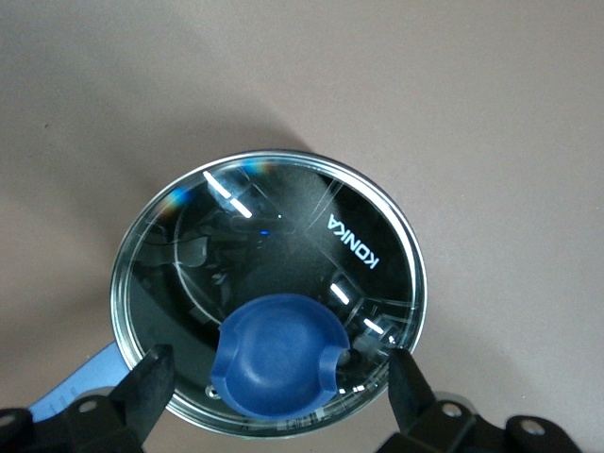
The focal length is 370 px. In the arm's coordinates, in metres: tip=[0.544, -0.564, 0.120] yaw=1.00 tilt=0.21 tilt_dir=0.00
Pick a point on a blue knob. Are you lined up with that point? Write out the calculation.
Blue knob: pixel (278, 354)
Where the gripper would land: (282, 368)
Error right in the image: about -0.001 m
Error up in the image: about 0.011 m
Image right, in the arm's axes = (cos(yaw), sin(yaw)) = (cos(1.00), sin(1.00)) = (0.540, 0.841)
Image up, in the arm's axes = (-sin(yaw), cos(yaw)) = (-0.841, 0.540)
Move = error right * image right + error up * image up = -0.001 * (0.540, 0.841) + 0.011 * (-0.841, 0.540) = (-0.010, 0.005) m
Target = tip + move = (0.544, -0.564) + (-0.010, 0.005) = (0.534, -0.559) m
Distance to move = sqrt((-0.010)^2 + 0.005^2) = 0.011 m
Lined up (within 0.02 m)? 0.011 < 0.02, so yes
